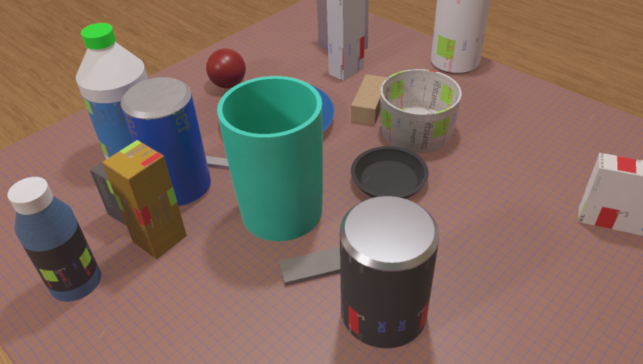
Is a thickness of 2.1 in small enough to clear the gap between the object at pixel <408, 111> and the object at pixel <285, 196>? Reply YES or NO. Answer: YES
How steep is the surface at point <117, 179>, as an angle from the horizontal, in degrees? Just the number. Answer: 90
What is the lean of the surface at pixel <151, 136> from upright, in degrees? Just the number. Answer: 0
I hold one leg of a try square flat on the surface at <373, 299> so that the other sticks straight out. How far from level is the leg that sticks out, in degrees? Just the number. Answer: 0
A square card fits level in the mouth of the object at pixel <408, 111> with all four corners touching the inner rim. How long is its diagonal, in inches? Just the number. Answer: 3.4
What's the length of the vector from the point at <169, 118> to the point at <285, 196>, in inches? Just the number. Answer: 5.1
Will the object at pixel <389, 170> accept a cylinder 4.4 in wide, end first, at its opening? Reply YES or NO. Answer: NO
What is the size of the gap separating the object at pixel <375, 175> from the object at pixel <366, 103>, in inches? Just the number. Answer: 2.2
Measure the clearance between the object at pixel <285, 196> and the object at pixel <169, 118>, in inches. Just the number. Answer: 1.6
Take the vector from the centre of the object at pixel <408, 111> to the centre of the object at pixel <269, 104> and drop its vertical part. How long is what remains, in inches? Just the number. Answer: 7.9
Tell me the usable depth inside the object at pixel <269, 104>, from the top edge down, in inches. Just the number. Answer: 5.1
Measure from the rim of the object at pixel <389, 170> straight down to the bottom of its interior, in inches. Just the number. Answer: 0.5
